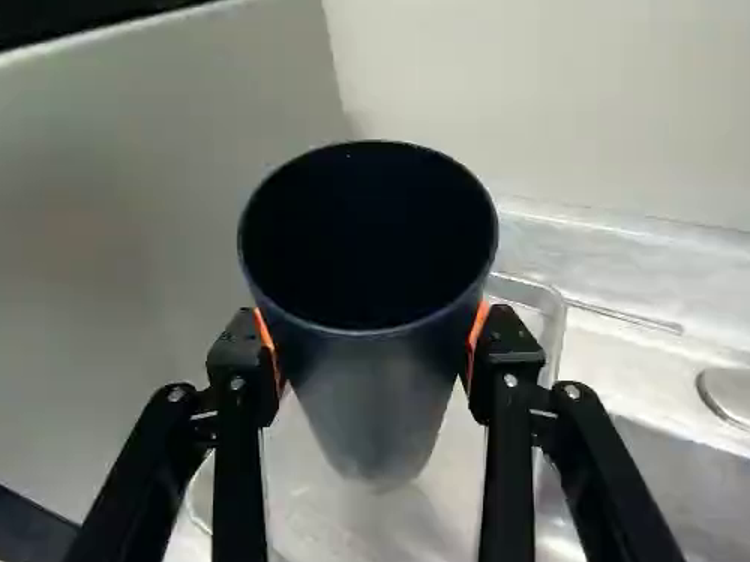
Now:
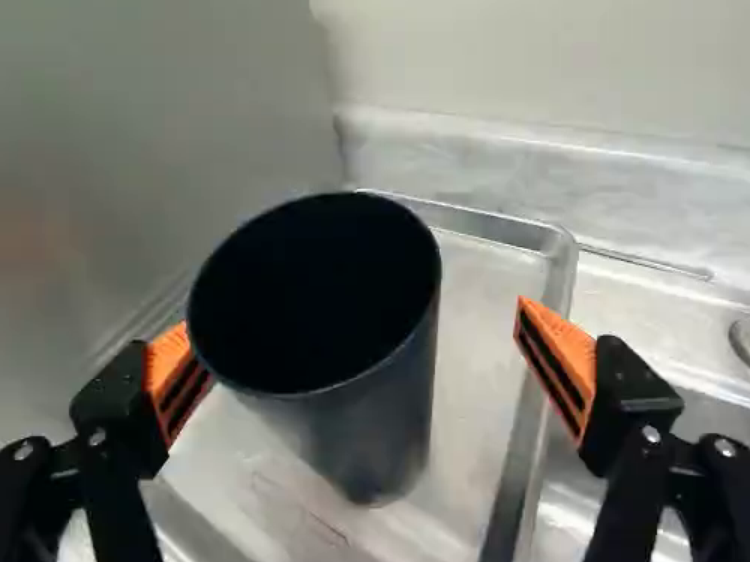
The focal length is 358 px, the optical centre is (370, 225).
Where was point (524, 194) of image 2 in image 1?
[521, 257]
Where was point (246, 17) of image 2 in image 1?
[301, 133]
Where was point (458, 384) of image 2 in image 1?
[469, 426]
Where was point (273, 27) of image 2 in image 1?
[319, 136]
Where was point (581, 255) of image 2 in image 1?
[569, 310]
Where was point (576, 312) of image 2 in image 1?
[566, 362]
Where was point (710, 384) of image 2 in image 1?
[678, 426]
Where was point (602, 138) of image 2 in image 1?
[583, 214]
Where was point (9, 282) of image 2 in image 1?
[142, 348]
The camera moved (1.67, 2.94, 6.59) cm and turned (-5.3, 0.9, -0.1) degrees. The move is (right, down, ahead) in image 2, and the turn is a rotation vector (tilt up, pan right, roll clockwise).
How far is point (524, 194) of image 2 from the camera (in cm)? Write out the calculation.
Same point in image 1: (521, 257)
Lens distortion: small
Corrected for the turn = (521, 257) rotated by (5.3, -0.9, 0.1) degrees = (514, 224)
Shift in y = 224 - 194 = 30 px
Pixels from centre = 224 - 225 = -1 px
Depth = (focal length · move down - pixels from centre · move ahead) / shift = (358 · 2.94 - (-1) · 6.59) / 30 = (1052.52 - (-6.59)) / 30 = 1059.11 / 30 = 35.3 cm
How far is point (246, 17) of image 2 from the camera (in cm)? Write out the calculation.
Same point in image 1: (301, 133)
Lens distortion: small
Corrected for the turn = (301, 133) rotated by (5.3, -0.9, 0.1) degrees = (293, 96)
Shift in y = 96 - 17 = 79 px
Pixels from centre = 96 - 225 = -129 px
Depth = (focal length · move down - pixels from centre · move ahead) / shift = (358 · 2.94 - (-129) · 6.59) / 79 = (1052.52 - (-850.11)) / 79 = 1902.63 / 79 = 24.1 cm
